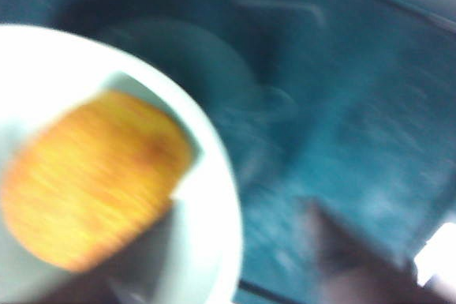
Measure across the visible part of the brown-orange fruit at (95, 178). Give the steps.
True size ~ 6.4 cm
Edge pixels: (18, 241), (170, 118)
Size in the image = sqrt((170 - 18)**2 + (241 - 118)**2) = 196 px
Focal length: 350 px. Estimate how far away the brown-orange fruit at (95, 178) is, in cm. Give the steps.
Distance from the camera = focal length * true size / size in the image = 350 * 6.4 / 196 = 11.4 cm
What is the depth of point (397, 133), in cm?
14.8
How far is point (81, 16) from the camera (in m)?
0.149
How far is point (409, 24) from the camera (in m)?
0.137
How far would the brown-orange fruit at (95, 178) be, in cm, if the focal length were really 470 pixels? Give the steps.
Distance from the camera = focal length * true size / size in the image = 470 * 6.4 / 196 = 15.3 cm
